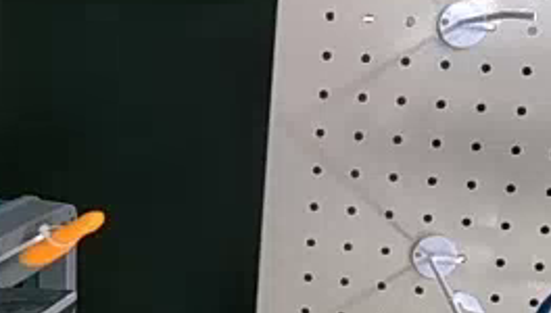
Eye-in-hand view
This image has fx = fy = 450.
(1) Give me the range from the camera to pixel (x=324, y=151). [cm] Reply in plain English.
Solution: Pixel (x=324, y=151) sits about 34.4 cm away.
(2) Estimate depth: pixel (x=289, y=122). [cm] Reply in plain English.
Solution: 34.4 cm from the camera.
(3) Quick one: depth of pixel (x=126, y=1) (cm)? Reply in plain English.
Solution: Approximately 36.8 cm.
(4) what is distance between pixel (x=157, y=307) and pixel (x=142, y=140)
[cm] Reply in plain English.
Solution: That's roughly 14.7 cm.
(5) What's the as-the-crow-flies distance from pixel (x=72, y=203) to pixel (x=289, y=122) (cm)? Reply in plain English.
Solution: Approximately 20.3 cm.
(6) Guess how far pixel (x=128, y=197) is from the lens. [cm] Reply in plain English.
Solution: The camera is 39.3 cm from pixel (x=128, y=197).
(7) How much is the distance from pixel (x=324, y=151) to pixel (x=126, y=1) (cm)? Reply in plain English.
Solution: Somewhere around 20.3 cm.
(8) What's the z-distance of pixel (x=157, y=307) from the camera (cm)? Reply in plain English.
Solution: It's roughly 40.7 cm from the lens.
